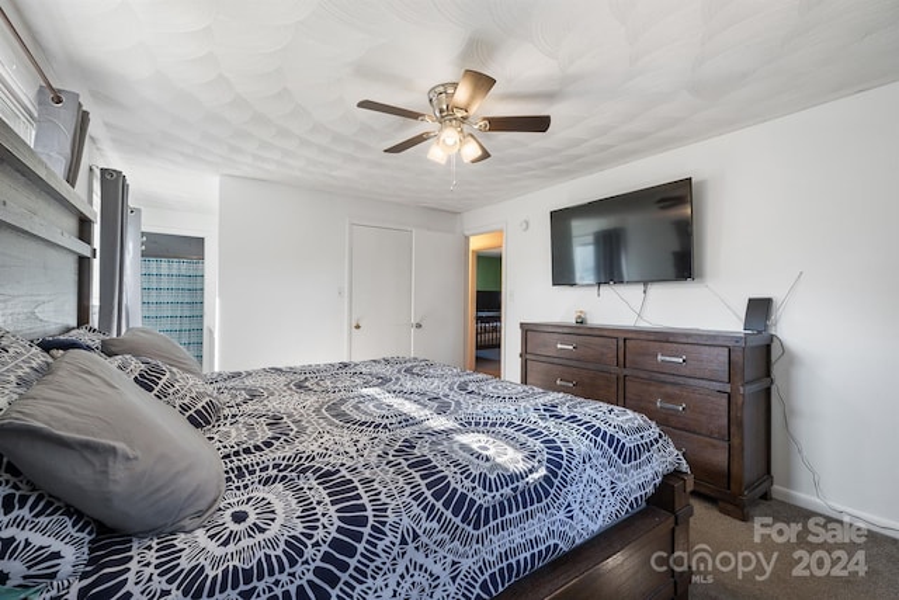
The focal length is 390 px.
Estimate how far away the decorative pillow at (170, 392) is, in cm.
132.5
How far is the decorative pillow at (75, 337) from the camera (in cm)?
141.6
